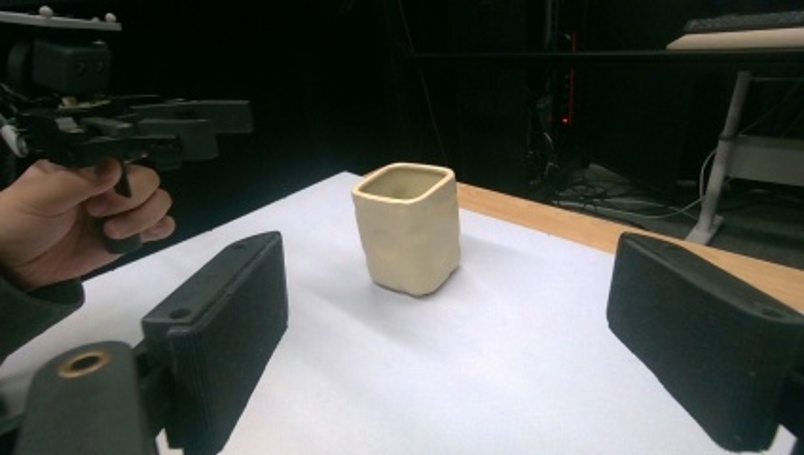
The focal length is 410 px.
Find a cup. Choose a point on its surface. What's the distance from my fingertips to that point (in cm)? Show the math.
Where the fingertips would meet: at (434, 251), depth ~ 11.2 cm
Cup: at (402, 228), depth ~ 36.3 cm
Ahead = object depth - fingertip depth = 36.3 - 11.2 = 25.1 cm
Right of the fingertips ~ -0.8 cm
Down from the fingertips ~ -0.6 cm
Distance = sqrt(ahead**2 + right**2 + down**2) = sqrt(25.1**2 + (-0.8)**2 + (-0.6)**2) = 25.1 cm
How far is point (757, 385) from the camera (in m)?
0.061
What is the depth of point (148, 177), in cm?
30.5
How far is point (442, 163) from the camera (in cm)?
173.8
